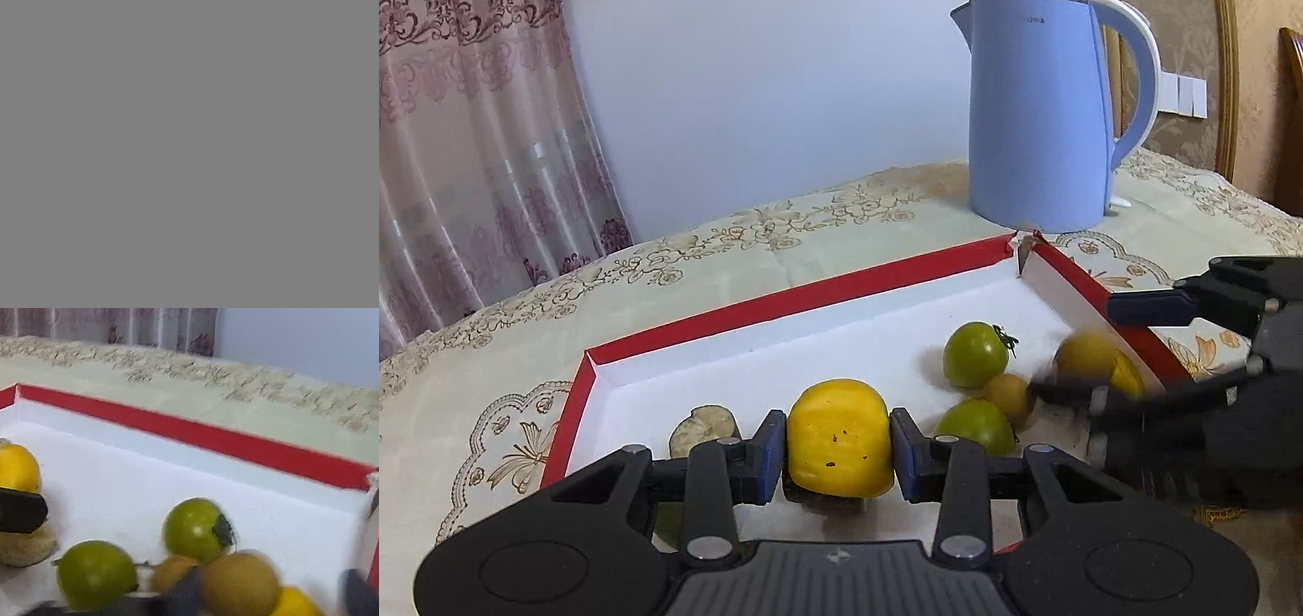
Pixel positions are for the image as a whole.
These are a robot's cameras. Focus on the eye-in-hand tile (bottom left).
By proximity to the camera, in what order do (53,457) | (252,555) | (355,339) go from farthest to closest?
(355,339), (53,457), (252,555)

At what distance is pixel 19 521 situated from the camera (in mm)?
166

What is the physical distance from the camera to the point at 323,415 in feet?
1.315

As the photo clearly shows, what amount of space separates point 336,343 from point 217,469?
2.832 ft

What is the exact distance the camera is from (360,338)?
93.7 centimetres

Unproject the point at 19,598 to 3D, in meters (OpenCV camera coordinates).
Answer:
(-0.087, 0.065, 0.185)

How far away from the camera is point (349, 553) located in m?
0.211

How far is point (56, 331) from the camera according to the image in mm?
992

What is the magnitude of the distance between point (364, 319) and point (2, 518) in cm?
98.0

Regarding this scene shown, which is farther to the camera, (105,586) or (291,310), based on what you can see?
(291,310)

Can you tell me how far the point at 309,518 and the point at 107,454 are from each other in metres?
0.154

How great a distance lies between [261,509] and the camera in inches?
9.75

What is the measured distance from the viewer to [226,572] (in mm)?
130

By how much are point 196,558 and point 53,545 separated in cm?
8.1

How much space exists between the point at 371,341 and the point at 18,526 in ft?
3.173

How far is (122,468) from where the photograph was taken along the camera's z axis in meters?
0.289

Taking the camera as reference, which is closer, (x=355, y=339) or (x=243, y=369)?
(x=243, y=369)

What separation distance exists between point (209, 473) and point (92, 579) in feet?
0.439

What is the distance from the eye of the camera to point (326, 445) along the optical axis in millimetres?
343

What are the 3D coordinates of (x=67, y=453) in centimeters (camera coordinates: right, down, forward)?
(-9.3, -0.7, 30.7)

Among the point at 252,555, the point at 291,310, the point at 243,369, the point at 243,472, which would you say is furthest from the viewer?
the point at 291,310

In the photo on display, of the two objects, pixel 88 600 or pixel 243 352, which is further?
pixel 243 352

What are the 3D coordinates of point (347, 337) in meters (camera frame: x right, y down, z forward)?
(0.389, -0.324, 0.968)
